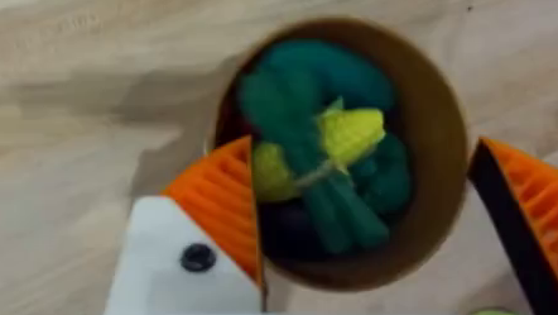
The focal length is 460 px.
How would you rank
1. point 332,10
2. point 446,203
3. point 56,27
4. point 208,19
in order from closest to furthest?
point 446,203, point 56,27, point 208,19, point 332,10

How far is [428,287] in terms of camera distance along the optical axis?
0.34 meters

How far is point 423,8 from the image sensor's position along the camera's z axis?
0.38 m

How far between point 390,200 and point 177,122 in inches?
5.84

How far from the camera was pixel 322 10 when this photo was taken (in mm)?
354

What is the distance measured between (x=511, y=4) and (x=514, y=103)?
87mm

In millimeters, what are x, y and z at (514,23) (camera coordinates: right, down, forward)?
(199, -114, 403)

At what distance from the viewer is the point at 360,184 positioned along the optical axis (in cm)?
26.0

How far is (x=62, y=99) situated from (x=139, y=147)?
58 millimetres

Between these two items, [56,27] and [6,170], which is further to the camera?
[56,27]

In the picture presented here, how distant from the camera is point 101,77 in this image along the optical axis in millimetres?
301

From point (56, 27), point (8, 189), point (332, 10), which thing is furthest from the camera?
point (332, 10)

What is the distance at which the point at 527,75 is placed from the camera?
1.306ft

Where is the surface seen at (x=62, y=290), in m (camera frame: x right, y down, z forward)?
(-0.134, 0.082, 0.276)

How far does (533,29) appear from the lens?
407 millimetres

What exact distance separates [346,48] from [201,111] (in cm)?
11.4

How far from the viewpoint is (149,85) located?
0.31m

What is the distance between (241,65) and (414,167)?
0.401 ft

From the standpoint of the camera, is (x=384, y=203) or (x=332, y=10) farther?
(x=332, y=10)

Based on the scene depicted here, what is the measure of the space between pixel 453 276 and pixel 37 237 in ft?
0.96

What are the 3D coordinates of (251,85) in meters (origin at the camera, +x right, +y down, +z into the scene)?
(-0.014, -0.036, 0.228)

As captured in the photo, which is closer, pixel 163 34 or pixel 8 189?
pixel 8 189

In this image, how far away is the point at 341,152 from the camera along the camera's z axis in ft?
0.76
